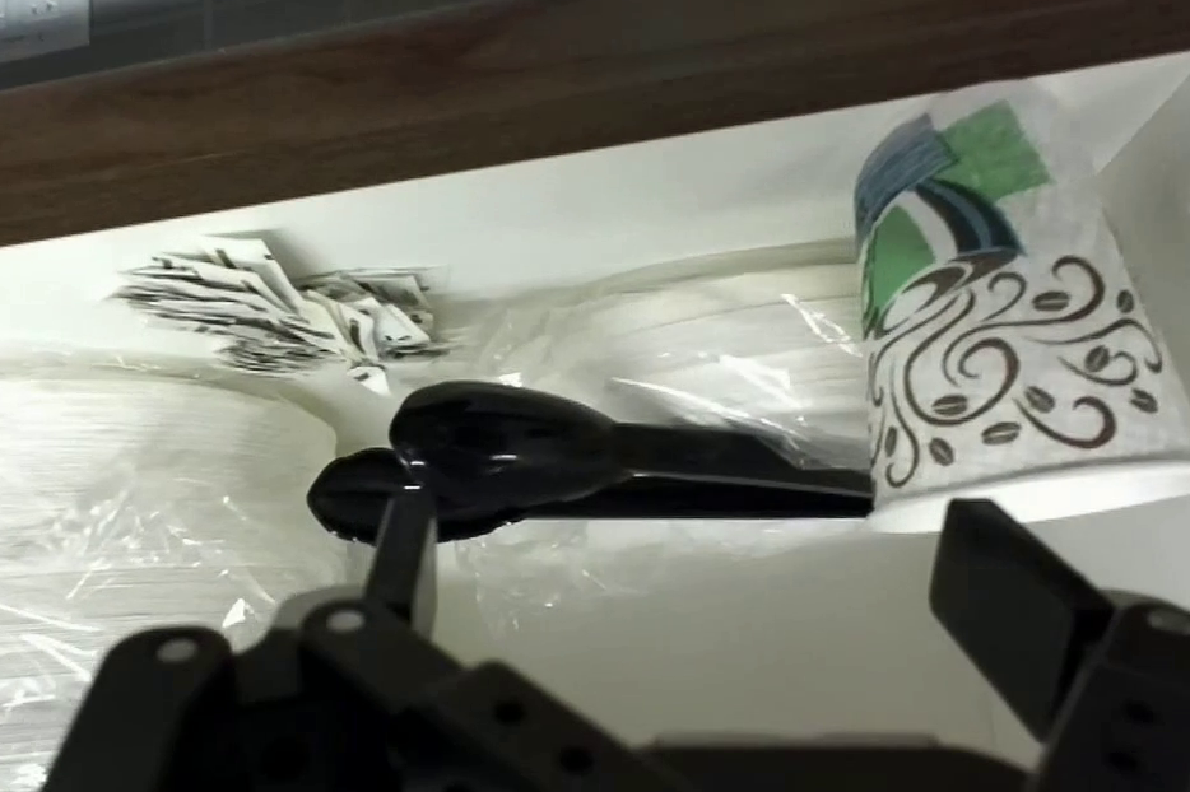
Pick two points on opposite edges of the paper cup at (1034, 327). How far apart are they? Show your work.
Actual size ≈ 11.8 cm
Endpoints: (1011, 84), (1052, 517)
Size in pixels = √((1052 − 1011)² + (517 − 84)²) = 435 px
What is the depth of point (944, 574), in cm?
15.8
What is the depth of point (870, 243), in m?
0.27
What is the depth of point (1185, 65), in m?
0.26
